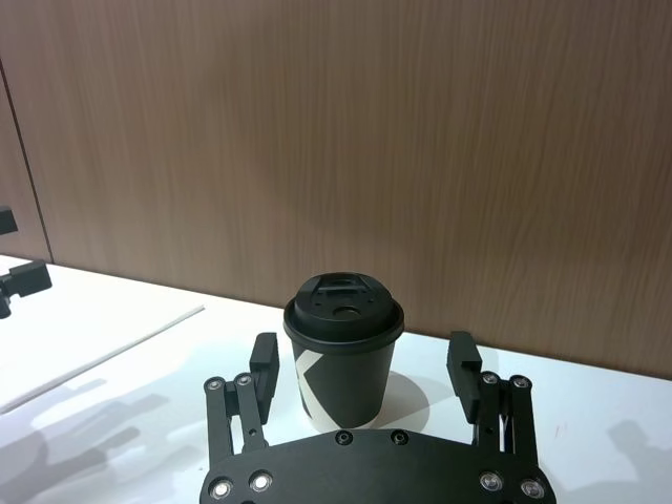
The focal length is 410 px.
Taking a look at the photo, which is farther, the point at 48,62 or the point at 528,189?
the point at 48,62

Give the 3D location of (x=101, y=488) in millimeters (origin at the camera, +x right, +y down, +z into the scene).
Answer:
(-160, 160, 277)

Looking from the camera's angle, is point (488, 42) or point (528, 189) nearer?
point (488, 42)

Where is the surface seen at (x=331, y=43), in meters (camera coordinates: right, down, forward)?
(-0.006, -0.192, 0.377)

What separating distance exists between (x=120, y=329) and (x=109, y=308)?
0.055 m

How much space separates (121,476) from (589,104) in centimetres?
45.3

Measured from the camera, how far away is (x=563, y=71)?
329 millimetres

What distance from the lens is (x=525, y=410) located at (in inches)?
5.53

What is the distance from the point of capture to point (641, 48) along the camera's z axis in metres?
0.308

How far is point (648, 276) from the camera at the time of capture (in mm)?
365

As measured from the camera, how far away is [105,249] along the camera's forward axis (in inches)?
22.33

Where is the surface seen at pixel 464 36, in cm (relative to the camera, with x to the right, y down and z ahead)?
(10.6, -18.0, 34.1)

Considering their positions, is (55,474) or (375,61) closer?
(55,474)

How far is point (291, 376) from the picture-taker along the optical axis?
0.387m

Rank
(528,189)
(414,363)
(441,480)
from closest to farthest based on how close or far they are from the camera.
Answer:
(441,480) → (528,189) → (414,363)

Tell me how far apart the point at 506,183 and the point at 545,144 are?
0.045 meters

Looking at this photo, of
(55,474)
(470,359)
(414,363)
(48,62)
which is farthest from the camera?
(48,62)

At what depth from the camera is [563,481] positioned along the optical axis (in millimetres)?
290

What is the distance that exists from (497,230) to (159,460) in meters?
0.344

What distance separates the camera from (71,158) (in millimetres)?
526

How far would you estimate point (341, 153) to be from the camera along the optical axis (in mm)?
412

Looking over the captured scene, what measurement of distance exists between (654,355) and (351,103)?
1.229ft

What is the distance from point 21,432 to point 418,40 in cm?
45.5
